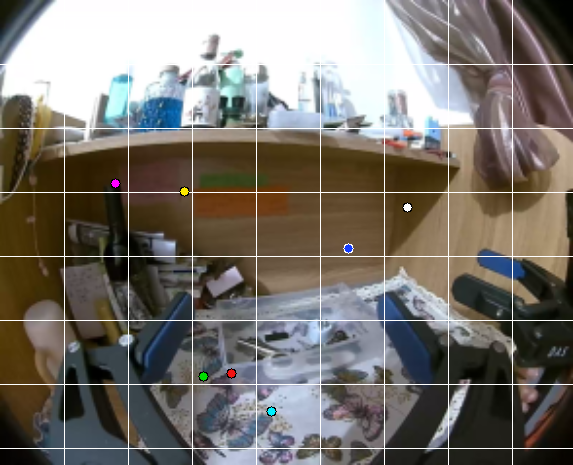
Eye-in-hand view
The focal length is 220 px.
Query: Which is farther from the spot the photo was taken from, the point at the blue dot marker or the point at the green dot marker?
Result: I'd go with the point at the blue dot marker.
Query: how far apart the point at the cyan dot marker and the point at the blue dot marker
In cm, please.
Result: Looks like 43.6 centimeters.
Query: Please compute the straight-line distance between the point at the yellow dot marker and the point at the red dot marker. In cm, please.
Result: That's roughly 35.5 centimeters.
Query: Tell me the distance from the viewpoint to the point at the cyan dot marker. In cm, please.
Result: Estimated at 22.0 centimeters.
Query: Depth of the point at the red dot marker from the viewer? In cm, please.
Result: Somewhere near 22.7 centimeters.
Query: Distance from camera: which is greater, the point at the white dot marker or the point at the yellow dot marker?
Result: The point at the white dot marker is the more distant one.
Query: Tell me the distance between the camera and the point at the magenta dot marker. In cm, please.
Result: I'd estimate 36.4 centimeters.
